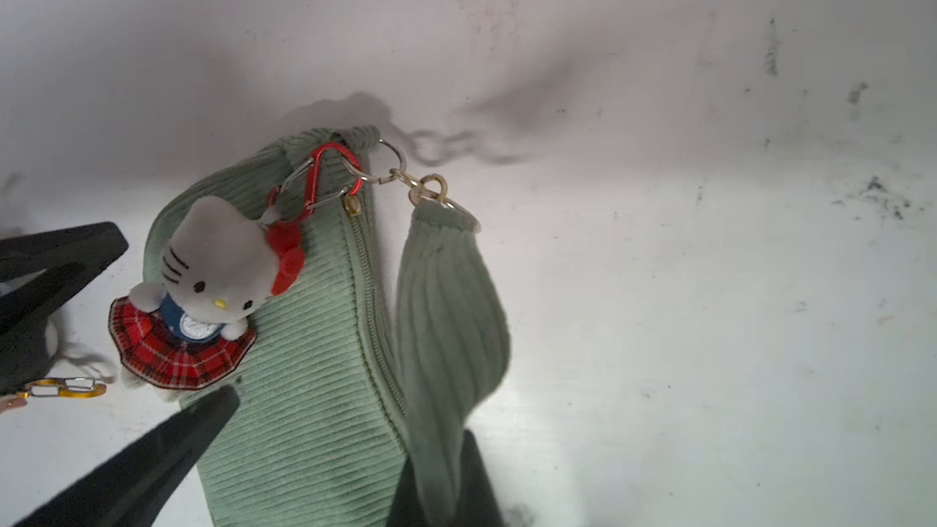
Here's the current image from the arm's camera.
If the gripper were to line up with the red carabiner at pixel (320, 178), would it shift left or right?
left
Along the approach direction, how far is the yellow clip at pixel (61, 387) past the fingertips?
approx. 14.8 centimeters
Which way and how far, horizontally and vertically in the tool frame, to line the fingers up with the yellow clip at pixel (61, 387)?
26.5 centimeters to the left, 14.6 centimeters down
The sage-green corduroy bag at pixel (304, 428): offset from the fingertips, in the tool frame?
7.2 centimeters to the left, 10.6 centimeters down, 8.8 centimeters forward
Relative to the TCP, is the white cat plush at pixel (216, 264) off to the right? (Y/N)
N
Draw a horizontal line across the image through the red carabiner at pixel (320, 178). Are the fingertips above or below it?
below
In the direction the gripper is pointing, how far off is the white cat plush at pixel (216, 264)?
approx. 9.8 centimeters
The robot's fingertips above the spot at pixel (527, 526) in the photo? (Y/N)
Y
